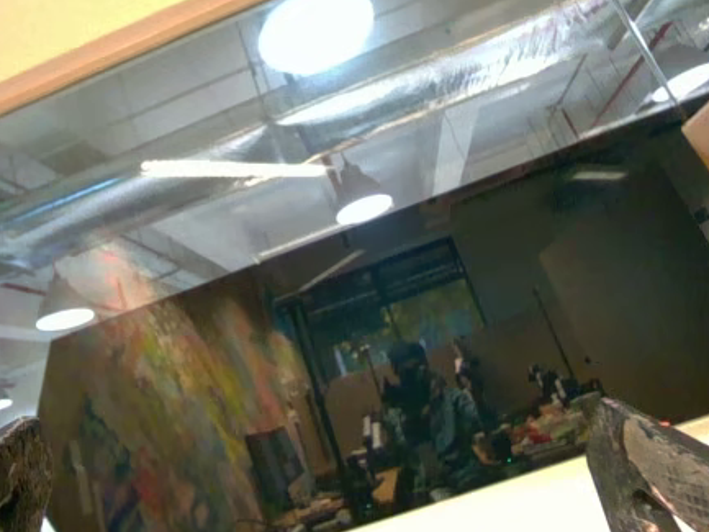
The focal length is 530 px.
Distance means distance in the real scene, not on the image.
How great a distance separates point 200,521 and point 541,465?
0.522m

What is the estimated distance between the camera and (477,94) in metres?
1.509

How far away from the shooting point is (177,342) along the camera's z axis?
89.2 cm

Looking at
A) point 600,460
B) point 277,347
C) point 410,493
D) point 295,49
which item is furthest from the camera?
point 295,49

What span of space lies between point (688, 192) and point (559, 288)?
0.254 meters

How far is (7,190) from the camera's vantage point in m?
1.473

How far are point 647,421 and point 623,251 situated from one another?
862 millimetres

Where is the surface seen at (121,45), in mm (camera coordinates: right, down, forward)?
(-473, -450, 1034)

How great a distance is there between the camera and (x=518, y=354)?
837mm

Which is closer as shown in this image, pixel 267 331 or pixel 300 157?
pixel 267 331

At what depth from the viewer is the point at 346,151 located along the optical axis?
4.936 feet

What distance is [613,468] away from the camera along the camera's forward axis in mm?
91

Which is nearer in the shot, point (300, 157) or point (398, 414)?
point (398, 414)

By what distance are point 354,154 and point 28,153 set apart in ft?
3.102

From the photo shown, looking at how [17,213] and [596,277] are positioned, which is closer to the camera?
[596,277]

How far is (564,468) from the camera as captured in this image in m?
0.777

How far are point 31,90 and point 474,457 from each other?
1.094 meters

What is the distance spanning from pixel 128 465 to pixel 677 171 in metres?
1.002

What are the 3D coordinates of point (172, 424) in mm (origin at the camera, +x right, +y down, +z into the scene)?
(-301, 262, 855)

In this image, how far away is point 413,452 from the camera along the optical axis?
81.6cm

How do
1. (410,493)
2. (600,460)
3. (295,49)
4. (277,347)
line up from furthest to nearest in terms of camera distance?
(295,49) > (277,347) > (410,493) > (600,460)

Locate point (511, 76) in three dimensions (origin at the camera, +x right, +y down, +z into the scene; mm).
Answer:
(429, -525, 1497)

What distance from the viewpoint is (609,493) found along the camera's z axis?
0.302ft
